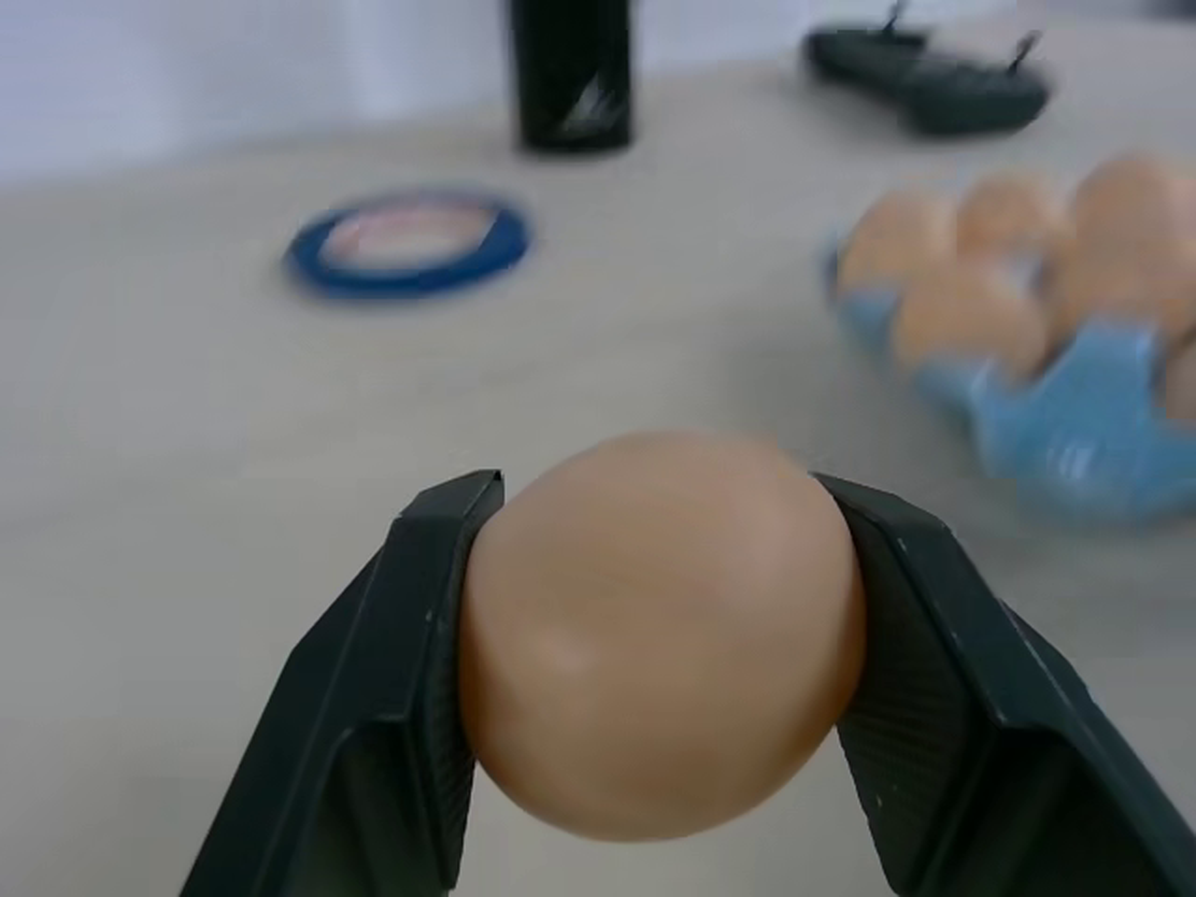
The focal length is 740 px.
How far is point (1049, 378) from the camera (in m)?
0.180
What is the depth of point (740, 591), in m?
0.069
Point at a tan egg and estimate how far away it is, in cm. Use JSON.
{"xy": [662, 612], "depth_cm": 6.7}
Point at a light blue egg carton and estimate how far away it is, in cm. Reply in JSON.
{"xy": [1086, 443], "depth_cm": 17.1}
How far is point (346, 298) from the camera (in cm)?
32.4
